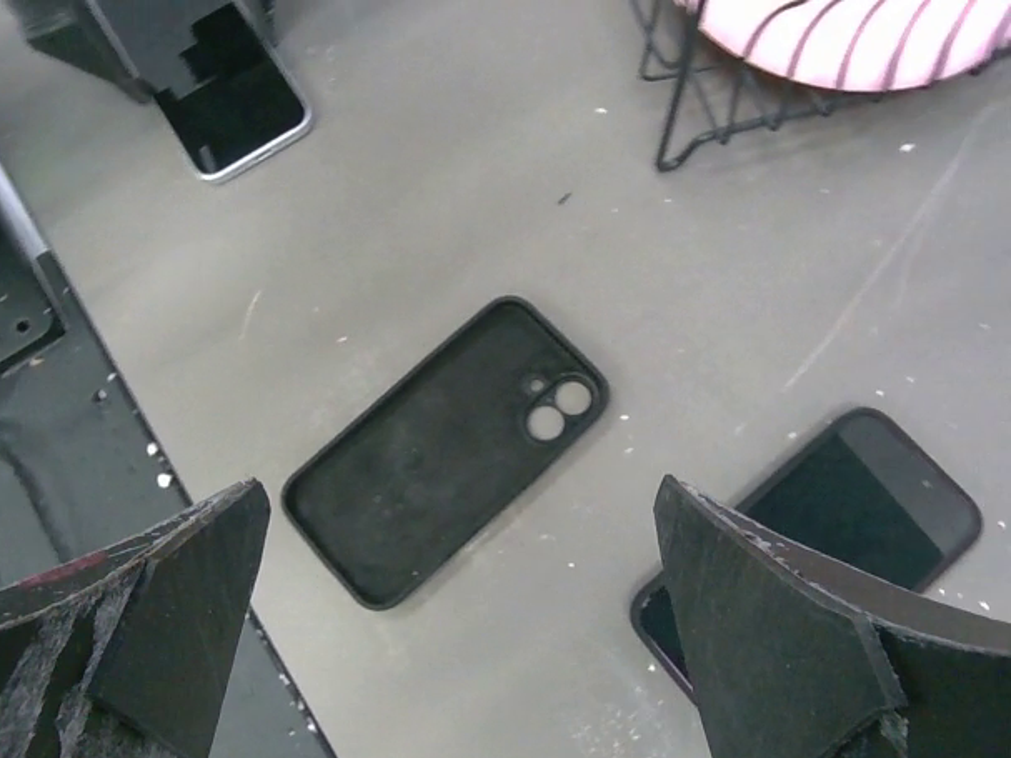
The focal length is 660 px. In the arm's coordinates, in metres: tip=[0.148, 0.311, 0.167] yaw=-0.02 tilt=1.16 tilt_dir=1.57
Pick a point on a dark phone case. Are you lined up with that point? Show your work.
Dark phone case: pixel (402, 490)
Spot straight below the gripper: (478, 545)
Offset right in the image: about -0.035 m
Offset up in the image: about 0.024 m
Image right, in the arm's axes = (cos(yaw), sin(yaw)) = (cos(-0.02), sin(-0.02)) = (1.000, -0.020)
Image up, in the arm's axes = (-sin(yaw), cos(yaw)) = (0.020, 1.000)
Move = offset right * image right + offset up * image up = -0.035 * (1.000, -0.020) + 0.024 * (0.020, 1.000) = (-0.035, 0.025) m
Goal = tip + move = (0.148, 0.311) + (-0.035, 0.025) = (0.113, 0.336) m
Distance to move = sqrt((-0.035)^2 + 0.025^2) = 0.043 m
Lined up (within 0.02 m)? 0.043 >= 0.02, so no
